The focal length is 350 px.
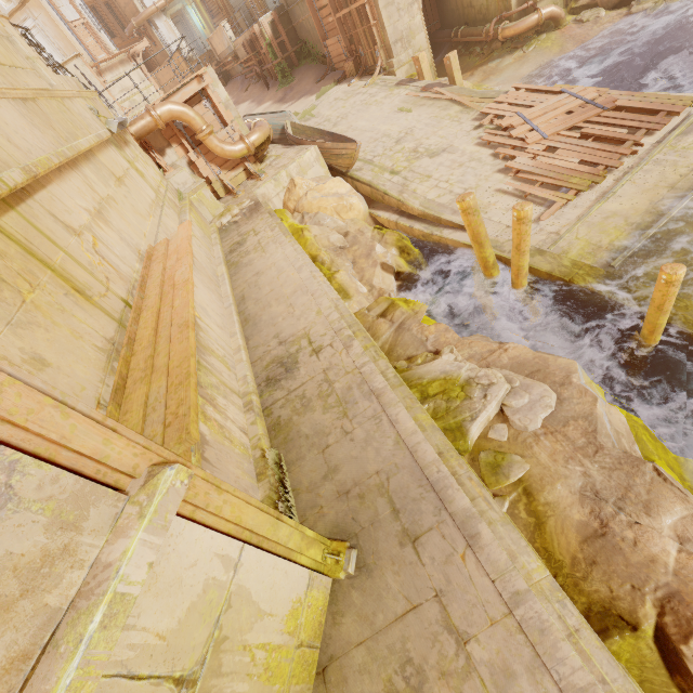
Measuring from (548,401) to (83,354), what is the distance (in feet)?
17.0

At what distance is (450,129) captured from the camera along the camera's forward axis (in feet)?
40.1

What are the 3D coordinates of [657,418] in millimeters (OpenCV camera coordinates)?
(5299, 1226, 5898)

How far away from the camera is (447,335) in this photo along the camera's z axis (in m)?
6.31

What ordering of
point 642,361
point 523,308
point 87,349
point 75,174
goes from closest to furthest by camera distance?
point 87,349 < point 75,174 < point 642,361 < point 523,308

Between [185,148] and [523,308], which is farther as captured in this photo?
[185,148]

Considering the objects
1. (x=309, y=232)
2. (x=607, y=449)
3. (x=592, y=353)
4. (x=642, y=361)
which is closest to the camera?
(x=607, y=449)

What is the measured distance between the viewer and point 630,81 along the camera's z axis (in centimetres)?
1245

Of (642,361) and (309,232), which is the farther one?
(309,232)

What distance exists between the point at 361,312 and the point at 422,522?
17.7 feet

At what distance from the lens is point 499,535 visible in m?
2.95

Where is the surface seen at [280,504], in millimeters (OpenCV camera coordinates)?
(-643, 1545, 3398)

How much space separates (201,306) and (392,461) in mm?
3921

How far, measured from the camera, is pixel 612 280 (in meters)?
6.73

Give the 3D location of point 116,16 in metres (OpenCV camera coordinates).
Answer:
(-23.93, -34.29, 36.03)

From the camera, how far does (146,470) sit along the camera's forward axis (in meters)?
1.68

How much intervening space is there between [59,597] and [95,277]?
335 cm

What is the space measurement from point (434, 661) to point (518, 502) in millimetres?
2145

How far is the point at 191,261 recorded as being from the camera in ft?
14.2

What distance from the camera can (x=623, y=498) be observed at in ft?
11.8

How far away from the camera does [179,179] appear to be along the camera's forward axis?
10469mm

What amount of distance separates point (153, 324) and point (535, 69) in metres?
20.1

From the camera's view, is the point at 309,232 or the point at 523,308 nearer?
the point at 523,308
